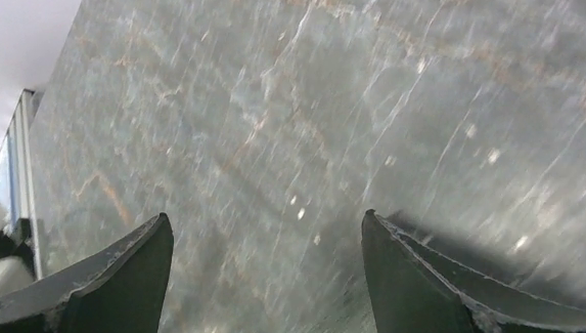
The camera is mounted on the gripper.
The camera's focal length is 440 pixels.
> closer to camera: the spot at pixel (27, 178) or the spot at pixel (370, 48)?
the spot at pixel (370, 48)
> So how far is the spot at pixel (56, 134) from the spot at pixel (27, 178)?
10 centimetres
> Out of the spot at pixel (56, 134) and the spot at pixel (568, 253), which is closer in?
the spot at pixel (568, 253)
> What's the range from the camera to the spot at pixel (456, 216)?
14 centimetres
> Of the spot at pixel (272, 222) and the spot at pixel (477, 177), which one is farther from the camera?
the spot at pixel (272, 222)
